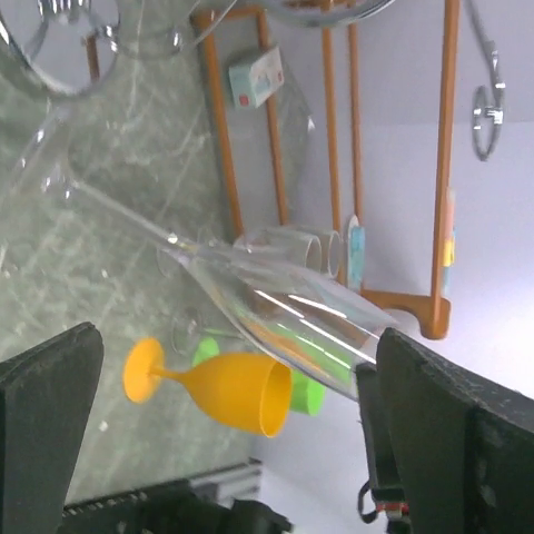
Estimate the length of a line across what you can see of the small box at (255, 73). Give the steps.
True span ~ 6.1 cm
Opposite edges: (249, 55), (265, 100)
Apparent span = sqrt((265 - 249)**2 + (100 - 55)**2) = 48 px
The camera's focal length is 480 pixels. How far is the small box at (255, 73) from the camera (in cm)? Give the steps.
Distance from the camera = focal length * true span / apparent span = 480 * 6.1 / 48 = 61.0 cm
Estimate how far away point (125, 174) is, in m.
0.493
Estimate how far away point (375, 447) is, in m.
0.273
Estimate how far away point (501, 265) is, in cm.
84.3
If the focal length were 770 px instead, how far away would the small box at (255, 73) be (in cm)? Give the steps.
Distance from the camera = focal length * true span / apparent span = 770 * 6.1 / 48 = 97.9 cm
